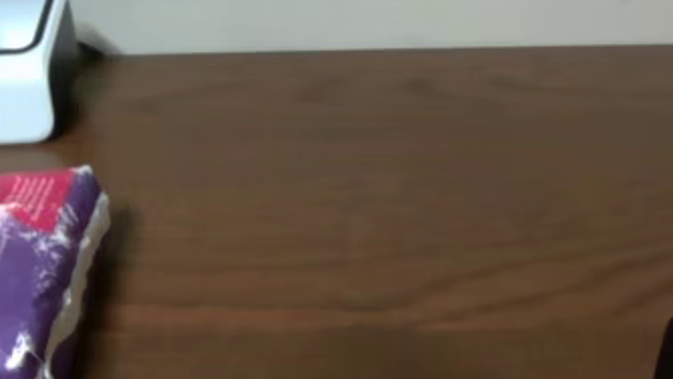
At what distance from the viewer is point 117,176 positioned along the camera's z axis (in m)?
0.43

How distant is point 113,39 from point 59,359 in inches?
15.42

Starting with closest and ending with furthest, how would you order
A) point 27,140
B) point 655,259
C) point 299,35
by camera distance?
point 655,259 → point 27,140 → point 299,35

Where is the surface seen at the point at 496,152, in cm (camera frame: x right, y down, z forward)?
(11.1, -2.7, 45.9)

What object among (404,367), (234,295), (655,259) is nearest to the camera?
(404,367)

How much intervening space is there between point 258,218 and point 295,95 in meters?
0.16

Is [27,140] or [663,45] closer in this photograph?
[27,140]

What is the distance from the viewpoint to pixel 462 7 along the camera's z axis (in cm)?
58.6

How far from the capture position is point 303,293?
0.34 meters

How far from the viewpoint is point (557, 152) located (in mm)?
459

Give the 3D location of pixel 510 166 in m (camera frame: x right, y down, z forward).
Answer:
(0.117, -0.016, 0.444)

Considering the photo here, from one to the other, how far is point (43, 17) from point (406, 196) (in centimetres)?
29.6

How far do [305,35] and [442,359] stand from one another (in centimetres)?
37.0

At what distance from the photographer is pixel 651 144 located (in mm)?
468

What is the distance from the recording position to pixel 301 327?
323mm

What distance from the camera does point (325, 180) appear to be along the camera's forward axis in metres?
0.43

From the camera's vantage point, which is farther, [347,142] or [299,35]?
[299,35]

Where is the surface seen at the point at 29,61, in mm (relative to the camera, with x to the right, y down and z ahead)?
(-212, -88, 438)

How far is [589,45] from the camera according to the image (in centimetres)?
61.4

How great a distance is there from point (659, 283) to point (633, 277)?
1.3 centimetres

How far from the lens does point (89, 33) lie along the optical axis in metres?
0.58

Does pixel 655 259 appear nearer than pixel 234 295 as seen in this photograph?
No

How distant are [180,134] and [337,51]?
0.19m
